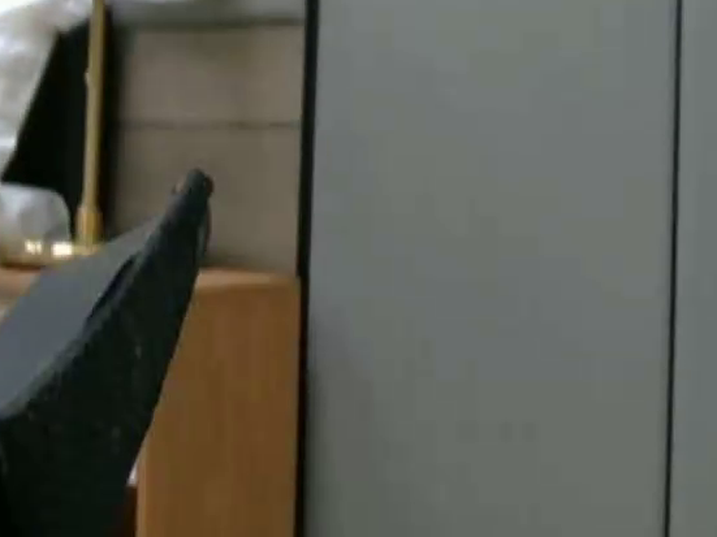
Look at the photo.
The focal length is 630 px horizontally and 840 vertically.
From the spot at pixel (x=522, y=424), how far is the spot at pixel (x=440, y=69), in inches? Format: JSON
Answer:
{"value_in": 15.8}
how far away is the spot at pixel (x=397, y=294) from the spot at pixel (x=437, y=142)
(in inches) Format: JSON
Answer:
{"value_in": 7.1}
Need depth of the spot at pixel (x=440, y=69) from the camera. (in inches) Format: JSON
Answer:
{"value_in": 36.2}
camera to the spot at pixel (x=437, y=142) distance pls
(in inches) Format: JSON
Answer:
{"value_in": 36.3}
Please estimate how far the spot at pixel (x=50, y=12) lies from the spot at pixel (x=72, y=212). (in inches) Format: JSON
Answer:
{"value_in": 9.6}
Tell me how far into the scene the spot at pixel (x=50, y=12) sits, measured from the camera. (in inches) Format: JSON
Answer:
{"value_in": 41.6}
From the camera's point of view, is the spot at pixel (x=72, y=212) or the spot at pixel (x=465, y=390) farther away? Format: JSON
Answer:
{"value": "spot at pixel (x=72, y=212)"}
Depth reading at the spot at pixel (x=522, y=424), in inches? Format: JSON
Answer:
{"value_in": 34.8}
